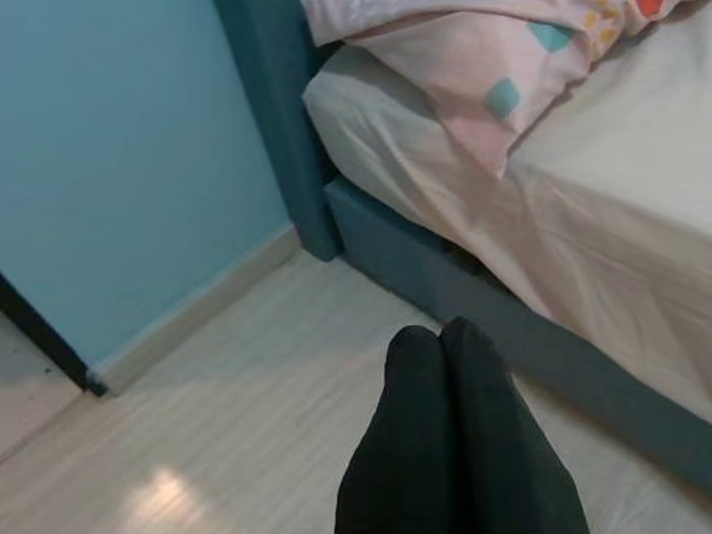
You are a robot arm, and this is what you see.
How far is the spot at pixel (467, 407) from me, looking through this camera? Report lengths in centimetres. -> 7.9 centimetres
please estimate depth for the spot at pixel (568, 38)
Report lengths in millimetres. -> 579 millimetres
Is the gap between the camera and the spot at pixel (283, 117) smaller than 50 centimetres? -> No
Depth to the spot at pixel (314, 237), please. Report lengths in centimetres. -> 108.6 centimetres
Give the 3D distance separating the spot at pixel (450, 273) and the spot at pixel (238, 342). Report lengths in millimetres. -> 427 millimetres
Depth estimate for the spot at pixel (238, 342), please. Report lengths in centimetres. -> 106.6 centimetres
